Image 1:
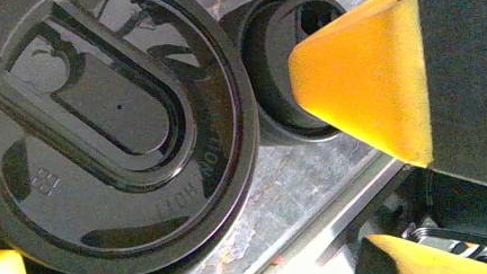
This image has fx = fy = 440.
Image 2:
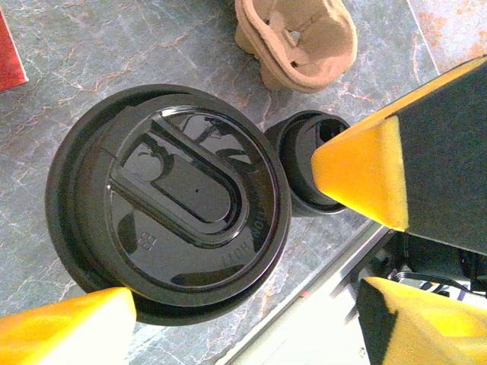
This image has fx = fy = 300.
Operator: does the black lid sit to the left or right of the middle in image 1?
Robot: left
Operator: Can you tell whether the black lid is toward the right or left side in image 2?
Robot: left
